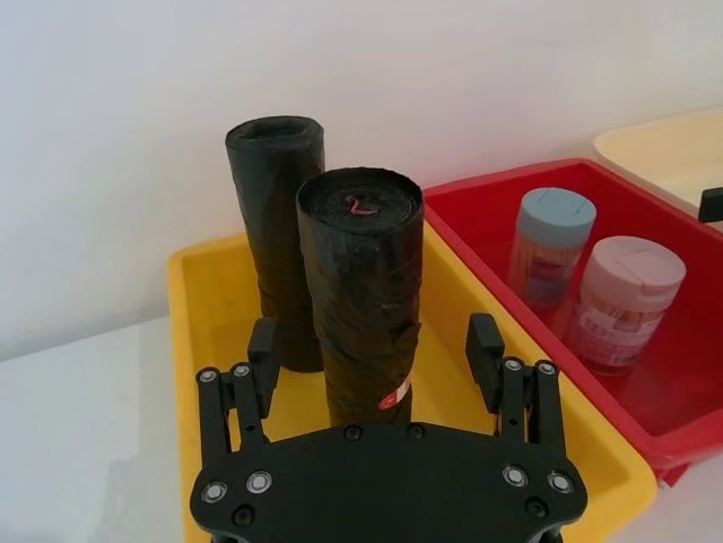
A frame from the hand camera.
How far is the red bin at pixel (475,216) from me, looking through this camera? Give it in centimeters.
38.2 centimeters
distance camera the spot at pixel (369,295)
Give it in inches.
6.1 inches
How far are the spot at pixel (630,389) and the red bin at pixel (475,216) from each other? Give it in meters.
0.175 meters
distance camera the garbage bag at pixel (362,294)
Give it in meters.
0.156 meters
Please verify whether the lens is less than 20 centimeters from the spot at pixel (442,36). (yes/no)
no
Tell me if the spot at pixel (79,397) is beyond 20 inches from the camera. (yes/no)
no
